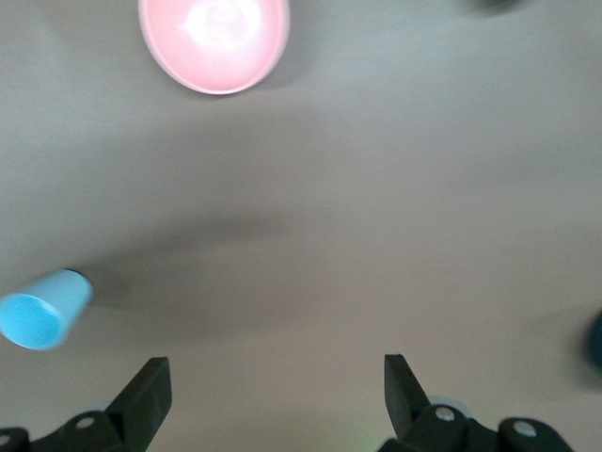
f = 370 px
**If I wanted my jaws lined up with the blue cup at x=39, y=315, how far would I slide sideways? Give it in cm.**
Left: 32.1 cm

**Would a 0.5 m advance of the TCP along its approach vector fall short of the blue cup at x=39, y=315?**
No

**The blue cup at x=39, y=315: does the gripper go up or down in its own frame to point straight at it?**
Down

